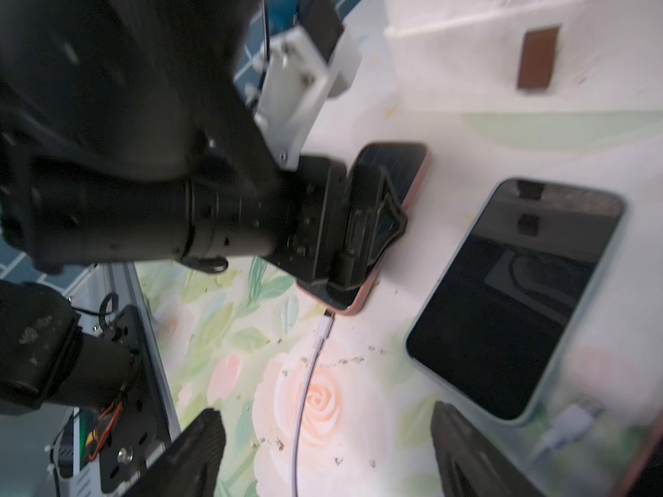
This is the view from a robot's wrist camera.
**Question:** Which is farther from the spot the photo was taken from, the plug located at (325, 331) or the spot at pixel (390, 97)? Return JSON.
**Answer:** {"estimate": "spot at pixel (390, 97)"}

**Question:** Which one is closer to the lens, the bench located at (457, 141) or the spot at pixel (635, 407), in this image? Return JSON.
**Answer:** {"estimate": "spot at pixel (635, 407)"}

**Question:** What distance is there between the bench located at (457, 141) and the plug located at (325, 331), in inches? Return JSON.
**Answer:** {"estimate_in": 7.9}

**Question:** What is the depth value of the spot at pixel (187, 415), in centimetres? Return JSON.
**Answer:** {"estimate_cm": 24.4}

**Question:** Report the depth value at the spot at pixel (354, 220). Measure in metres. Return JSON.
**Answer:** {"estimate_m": 0.160}

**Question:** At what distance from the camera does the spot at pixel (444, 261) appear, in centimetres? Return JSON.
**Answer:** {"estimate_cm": 21.2}

